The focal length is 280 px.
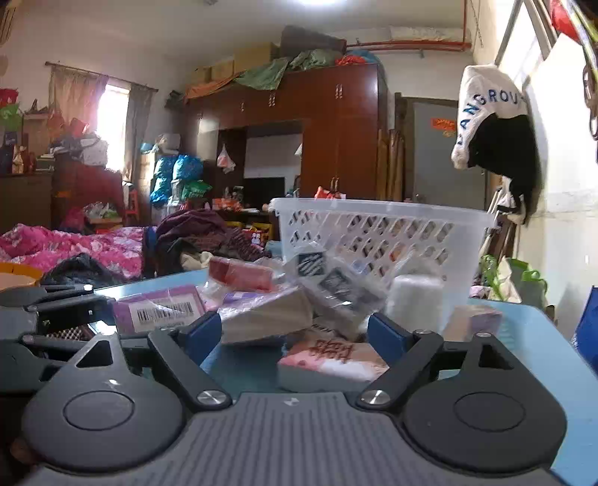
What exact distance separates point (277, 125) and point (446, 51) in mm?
2284

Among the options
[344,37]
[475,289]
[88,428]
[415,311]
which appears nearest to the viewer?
[88,428]

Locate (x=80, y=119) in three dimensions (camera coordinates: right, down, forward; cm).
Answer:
(-268.9, -164.1, 242.5)

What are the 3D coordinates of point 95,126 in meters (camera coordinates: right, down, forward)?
(-2.543, -1.573, 2.619)

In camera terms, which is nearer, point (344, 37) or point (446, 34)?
point (446, 34)

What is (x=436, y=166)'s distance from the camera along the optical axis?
2.450 meters

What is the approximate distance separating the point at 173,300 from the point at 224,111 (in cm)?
356.4

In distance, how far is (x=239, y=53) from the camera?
9.811 feet

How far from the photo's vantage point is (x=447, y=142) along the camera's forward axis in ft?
7.732

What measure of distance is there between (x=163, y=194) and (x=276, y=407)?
11.912ft

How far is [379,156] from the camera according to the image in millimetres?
2480

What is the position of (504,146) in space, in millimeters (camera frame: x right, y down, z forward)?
(1019, -504, 1004)

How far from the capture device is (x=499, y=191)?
1520 mm

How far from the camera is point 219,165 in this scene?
10.807 ft

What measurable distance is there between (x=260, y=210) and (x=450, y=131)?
2258 mm

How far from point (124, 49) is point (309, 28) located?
2.650 metres

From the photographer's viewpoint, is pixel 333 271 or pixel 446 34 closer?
pixel 333 271

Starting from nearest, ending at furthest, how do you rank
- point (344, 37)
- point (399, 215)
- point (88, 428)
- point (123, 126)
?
point (88, 428) < point (399, 215) < point (344, 37) < point (123, 126)

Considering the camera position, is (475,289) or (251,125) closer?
(475,289)

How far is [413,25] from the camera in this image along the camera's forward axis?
7.448 ft

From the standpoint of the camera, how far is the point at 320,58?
2468 millimetres

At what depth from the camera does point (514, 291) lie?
0.619 metres

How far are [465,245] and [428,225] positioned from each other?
4.4 centimetres
